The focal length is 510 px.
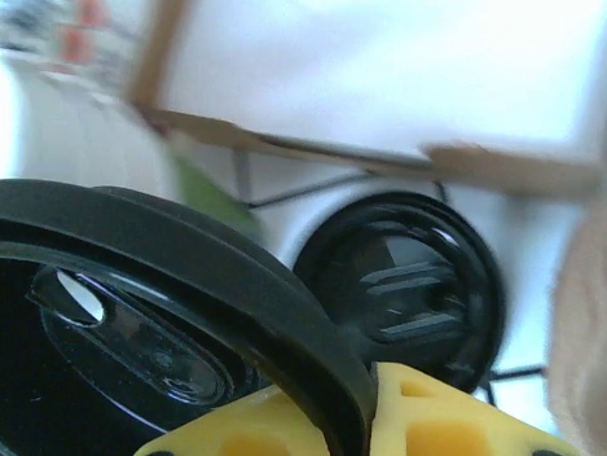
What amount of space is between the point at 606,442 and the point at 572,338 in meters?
0.034

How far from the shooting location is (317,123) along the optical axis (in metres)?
0.223

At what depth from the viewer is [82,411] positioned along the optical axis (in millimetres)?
118

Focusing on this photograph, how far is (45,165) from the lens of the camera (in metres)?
0.119

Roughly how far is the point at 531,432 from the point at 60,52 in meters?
0.212

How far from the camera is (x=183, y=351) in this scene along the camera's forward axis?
0.324 ft

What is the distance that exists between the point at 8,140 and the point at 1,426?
0.197 feet

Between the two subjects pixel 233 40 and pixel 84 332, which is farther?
pixel 233 40

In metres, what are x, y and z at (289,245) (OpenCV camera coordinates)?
(-0.007, 0.009, 0.256)

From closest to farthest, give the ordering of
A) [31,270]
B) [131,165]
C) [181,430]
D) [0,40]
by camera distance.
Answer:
[181,430] → [31,270] → [131,165] → [0,40]

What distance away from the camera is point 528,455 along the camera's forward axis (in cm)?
6.0

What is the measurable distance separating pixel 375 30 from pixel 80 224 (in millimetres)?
188

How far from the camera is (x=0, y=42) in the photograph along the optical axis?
7.30 inches

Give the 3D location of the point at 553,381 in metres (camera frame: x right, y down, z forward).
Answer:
(0.080, 0.049, 0.160)

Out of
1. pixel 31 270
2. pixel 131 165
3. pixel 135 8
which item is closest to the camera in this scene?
pixel 31 270

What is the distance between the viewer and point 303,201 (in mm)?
258

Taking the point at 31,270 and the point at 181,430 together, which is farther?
the point at 31,270

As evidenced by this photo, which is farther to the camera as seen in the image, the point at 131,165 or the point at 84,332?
the point at 131,165

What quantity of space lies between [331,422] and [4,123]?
9.6cm

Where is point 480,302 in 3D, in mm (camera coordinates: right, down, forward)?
(65, 27, 184)

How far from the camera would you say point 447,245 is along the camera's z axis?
0.628 ft

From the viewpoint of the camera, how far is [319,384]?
0.067m
